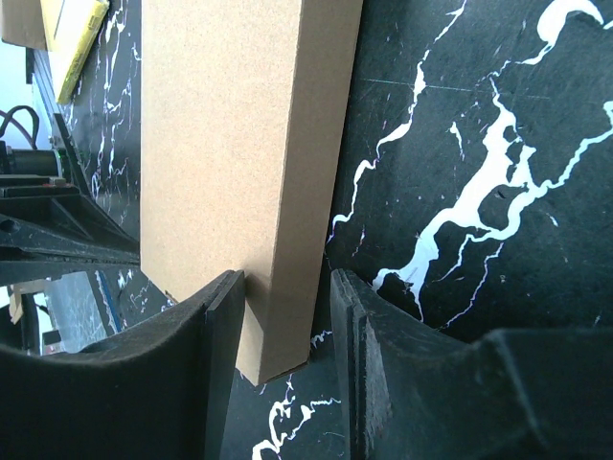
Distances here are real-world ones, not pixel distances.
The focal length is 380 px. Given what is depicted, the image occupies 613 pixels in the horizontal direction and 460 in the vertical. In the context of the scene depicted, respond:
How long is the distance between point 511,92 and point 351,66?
5.6cm

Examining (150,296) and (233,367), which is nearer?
(233,367)

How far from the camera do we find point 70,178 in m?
0.48

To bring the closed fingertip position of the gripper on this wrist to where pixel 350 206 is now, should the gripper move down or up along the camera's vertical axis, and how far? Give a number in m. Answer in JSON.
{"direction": "up", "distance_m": 0.027}

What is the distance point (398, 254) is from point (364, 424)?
0.194 feet

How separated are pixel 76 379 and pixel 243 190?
10.7 centimetres

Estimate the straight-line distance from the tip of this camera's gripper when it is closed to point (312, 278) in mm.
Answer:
11

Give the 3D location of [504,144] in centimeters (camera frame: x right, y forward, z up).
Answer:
(5.5, 10.4, 2.5)

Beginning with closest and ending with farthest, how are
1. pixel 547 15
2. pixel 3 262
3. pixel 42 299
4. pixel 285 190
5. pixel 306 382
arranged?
pixel 547 15, pixel 285 190, pixel 306 382, pixel 3 262, pixel 42 299

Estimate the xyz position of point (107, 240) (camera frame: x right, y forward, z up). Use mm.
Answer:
(-135, 254, -4)

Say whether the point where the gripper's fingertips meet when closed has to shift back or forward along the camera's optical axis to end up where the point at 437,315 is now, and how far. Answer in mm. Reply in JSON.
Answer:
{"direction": "back", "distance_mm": 25}

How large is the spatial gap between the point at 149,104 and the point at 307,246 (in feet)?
0.41

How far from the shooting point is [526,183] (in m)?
0.10

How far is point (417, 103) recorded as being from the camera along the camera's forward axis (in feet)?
0.40

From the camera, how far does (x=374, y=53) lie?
0.433ft

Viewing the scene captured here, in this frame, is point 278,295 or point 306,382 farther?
point 306,382

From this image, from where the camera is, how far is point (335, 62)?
12.9 centimetres

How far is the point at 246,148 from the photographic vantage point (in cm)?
14.1

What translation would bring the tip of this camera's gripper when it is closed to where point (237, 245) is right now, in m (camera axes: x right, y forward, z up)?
(-0.020, 0.004, 0.012)

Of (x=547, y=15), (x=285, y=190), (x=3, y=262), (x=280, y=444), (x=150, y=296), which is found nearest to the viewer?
(x=547, y=15)

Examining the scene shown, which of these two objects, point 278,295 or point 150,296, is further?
point 150,296

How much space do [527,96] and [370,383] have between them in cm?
8.4

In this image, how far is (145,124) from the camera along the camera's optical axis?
209mm

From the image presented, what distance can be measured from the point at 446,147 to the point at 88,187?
0.46 m

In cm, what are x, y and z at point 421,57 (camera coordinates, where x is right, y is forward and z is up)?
(3.6, 11.9, 5.6)

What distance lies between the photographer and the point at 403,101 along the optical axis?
0.12 meters

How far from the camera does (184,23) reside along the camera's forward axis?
164 millimetres
